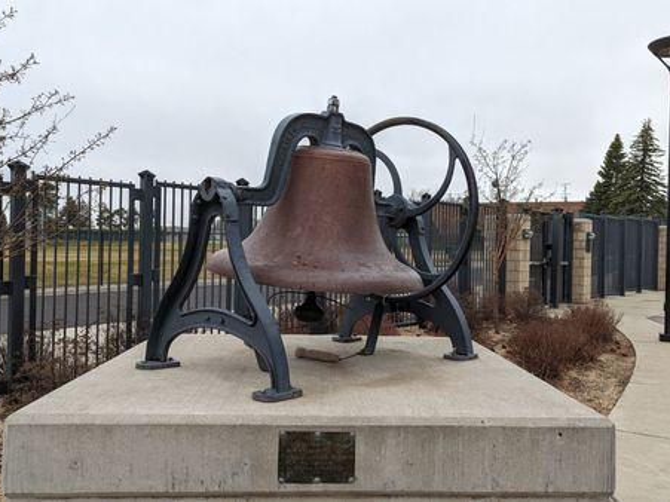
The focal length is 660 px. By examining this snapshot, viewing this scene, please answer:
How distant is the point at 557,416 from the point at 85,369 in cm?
454

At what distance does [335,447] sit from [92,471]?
2.84 feet

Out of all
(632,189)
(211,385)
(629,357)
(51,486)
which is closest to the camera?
(51,486)

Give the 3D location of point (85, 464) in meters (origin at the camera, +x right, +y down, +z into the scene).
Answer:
(-0.89, 0.76, 2.39)

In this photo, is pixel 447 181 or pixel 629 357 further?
pixel 629 357

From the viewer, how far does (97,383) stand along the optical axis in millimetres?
2946

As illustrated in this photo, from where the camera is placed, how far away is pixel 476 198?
331 centimetres

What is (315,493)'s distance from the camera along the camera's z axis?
2439 millimetres

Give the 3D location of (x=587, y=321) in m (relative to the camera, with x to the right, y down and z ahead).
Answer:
(3.35, 0.94, 8.69)

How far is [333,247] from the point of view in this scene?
3.19 meters

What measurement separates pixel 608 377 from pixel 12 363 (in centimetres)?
582

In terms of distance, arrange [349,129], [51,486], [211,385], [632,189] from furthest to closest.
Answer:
[632,189] → [349,129] → [211,385] → [51,486]

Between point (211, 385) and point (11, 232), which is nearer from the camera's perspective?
point (211, 385)

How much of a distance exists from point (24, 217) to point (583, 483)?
4.93m

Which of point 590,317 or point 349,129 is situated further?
point 590,317

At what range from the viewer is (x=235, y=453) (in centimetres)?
241

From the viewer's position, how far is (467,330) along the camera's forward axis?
12.3 ft

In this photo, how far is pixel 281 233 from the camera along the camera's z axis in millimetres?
3278

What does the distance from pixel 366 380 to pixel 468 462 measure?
0.77 metres

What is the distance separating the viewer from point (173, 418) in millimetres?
2415

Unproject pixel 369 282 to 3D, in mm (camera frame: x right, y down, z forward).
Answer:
(156, 145, 3014)

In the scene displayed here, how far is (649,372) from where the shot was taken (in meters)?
6.79

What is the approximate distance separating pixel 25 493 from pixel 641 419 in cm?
434
